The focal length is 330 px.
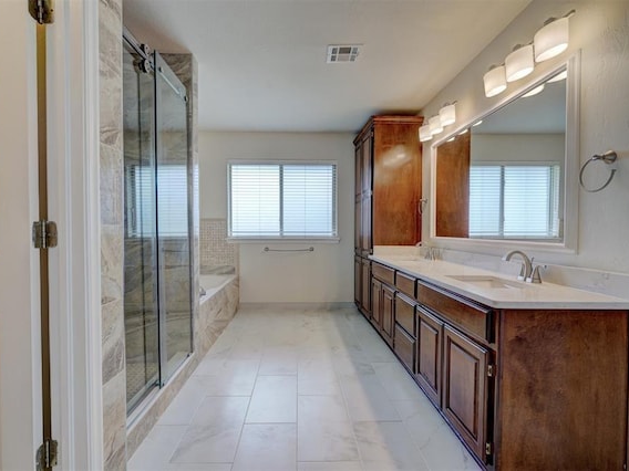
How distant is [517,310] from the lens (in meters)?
1.44

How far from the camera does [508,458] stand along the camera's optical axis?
1454 millimetres

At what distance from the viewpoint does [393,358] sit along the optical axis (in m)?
2.95

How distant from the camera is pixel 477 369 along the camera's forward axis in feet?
5.20

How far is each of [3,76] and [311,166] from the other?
12.4 ft

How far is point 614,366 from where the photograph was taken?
1.45m

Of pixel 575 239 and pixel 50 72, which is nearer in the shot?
pixel 50 72

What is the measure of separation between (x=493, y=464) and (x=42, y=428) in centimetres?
183

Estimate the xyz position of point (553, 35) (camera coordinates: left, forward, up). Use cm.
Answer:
(-120, 173, 101)

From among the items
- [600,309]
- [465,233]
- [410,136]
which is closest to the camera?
[600,309]

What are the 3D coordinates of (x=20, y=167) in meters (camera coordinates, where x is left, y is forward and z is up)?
(1.02, 1.13, 0.24)

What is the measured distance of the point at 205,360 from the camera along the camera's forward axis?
9.35ft

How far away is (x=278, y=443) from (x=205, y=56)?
108 inches

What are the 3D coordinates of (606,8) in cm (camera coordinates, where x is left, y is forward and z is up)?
(-133, 156, 104)

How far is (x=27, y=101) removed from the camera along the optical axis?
3.71 feet

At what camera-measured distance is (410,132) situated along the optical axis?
12.5 ft

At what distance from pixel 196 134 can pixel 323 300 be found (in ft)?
9.57

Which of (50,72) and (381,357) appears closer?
(50,72)

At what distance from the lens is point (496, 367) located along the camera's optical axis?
1469 millimetres

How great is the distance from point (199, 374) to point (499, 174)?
270 cm

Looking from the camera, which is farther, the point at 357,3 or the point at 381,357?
the point at 381,357

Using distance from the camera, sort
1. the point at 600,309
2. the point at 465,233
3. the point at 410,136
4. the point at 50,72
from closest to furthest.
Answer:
1. the point at 50,72
2. the point at 600,309
3. the point at 465,233
4. the point at 410,136

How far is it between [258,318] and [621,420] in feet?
11.2
